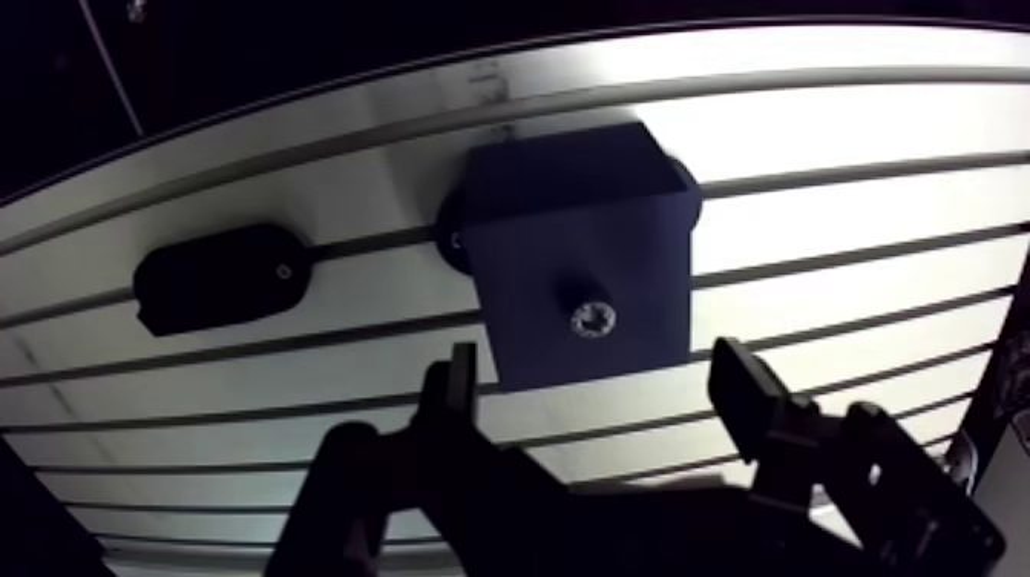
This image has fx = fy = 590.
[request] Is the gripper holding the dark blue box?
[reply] No, it isn't.
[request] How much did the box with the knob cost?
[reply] Can't tell from the photo.
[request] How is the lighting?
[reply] It is uneven, with the right side of the pale slatted surface very bright and the gripper in dark shadow.
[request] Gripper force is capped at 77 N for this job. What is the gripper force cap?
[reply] 77 N
[request] gripper aperture needed for the dark blue block at 583,230, in centimetres?
[reply] 7.6
